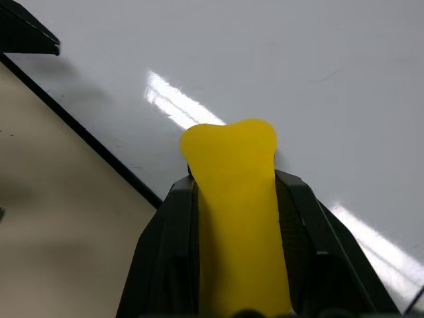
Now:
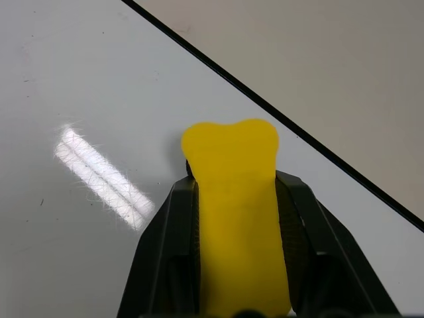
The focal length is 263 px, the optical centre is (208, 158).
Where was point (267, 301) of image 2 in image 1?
moved
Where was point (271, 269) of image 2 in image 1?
moved
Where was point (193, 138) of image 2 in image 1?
moved
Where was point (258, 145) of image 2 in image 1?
moved
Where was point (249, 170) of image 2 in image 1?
moved
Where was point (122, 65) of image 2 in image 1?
out of view
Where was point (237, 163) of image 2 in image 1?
moved
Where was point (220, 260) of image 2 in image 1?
moved
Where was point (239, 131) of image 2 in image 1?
moved
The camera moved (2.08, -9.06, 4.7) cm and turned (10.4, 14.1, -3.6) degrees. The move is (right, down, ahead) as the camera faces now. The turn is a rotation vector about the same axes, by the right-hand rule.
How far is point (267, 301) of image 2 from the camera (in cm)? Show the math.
Match in image 1: it moved, so can't triangulate
Depth ≈ 7.5 cm
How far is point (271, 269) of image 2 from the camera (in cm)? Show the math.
Match in image 1: it moved, so can't triangulate
Depth ≈ 8.0 cm
